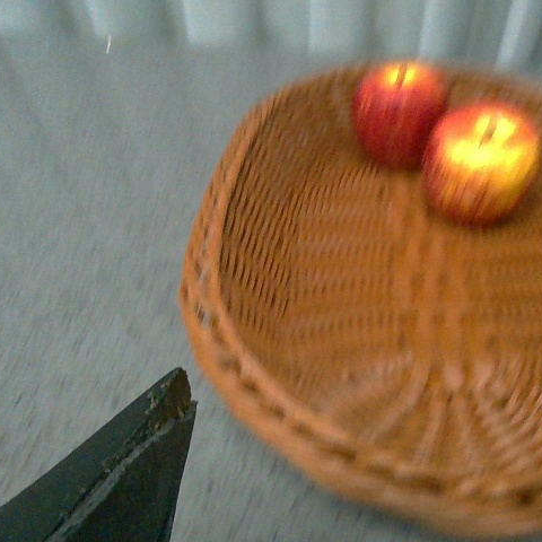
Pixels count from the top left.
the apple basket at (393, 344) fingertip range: 13.5 cm
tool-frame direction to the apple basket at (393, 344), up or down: down
